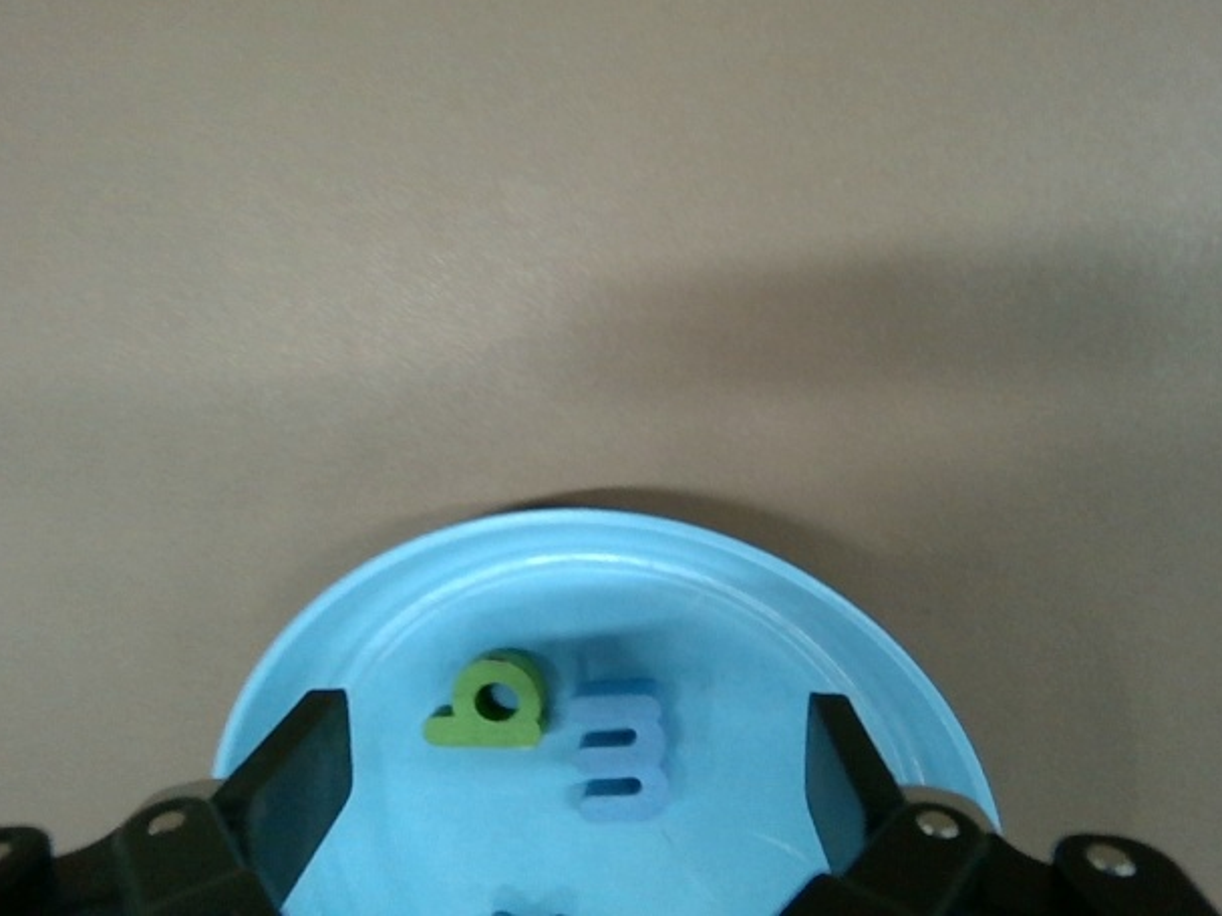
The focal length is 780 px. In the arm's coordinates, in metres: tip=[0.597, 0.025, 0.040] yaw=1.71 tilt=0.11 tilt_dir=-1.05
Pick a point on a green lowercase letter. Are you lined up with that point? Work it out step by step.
Green lowercase letter: pixel (492, 701)
Spot straight below the gripper: (603, 657)
Gap right in the picture ≈ -0.030 m
Gap up in the picture ≈ -0.012 m
Picture right, in the arm's axes = (cos(yaw), sin(yaw)) = (cos(1.71), sin(1.71)) = (-0.139, 0.990)
Picture up, in the arm's axes = (-sin(yaw), cos(yaw)) = (-0.990, -0.139)
Move = gap right × picture right + gap up × picture up = -0.030 × (-0.139, 0.990) + (-0.012) × (-0.990, -0.139) = (0.016, -0.028) m
Goal = tip + move = (0.597, 0.025) + (0.016, -0.028) = (0.613, -0.003) m
Distance to move = √(0.016² + (-0.028)²) = 0.032 m
Lined up (within 0.02 m)? 0.032 ≥ 0.02, so no
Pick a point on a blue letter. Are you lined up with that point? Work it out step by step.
Blue letter: pixel (625, 747)
Spot straight below the gripper: (603, 657)
Gap right in the picture ≈ 0.006 m
Gap up in the picture ≈ -0.022 m
Picture right, in the arm's axes = (cos(yaw), sin(yaw)) = (cos(1.71), sin(1.71)) = (-0.139, 0.990)
Picture up, in the arm's axes = (-sin(yaw), cos(yaw)) = (-0.990, -0.139)
Move = gap right × picture right + gap up × picture up = 0.006 × (-0.139, 0.990) + (-0.022) × (-0.990, -0.139) = (0.021, 0.009) m
Goal = tip + move = (0.597, 0.025) + (0.021, 0.009) = (0.618, 0.034) m
Distance to move = √(0.021² + 0.009²) = 0.023 m
Lined up (within 0.02 m)? 0.023 ≥ 0.02, so no
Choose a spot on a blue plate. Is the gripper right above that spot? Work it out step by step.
Blue plate: pixel (341, 625)
Spot straight below the gripper: (603, 657)
Gap right in the picture ≈ -0.066 m
Gap up in the picture ≈ 0.012 m
Picture right, in the arm's axes = (cos(yaw), sin(yaw)) = (cos(1.71), sin(1.71)) = (-0.139, 0.990)
Picture up, in the arm's axes = (-sin(yaw), cos(yaw)) = (-0.990, -0.139)
Move = gap right × picture right + gap up × picture up = -0.066 × (-0.139, 0.990) + 0.012 × (-0.990, -0.139) = (-0.003, -0.067) m
Goal = tip + move = (0.597, 0.025) + (-0.003, -0.067) = (0.594, -0.042) m
Distance to move = √((-0.003)² + (-0.067)²) = 0.067 m
Lined up (within 0.02 m)? 0.067 ≥ 0.02, so no
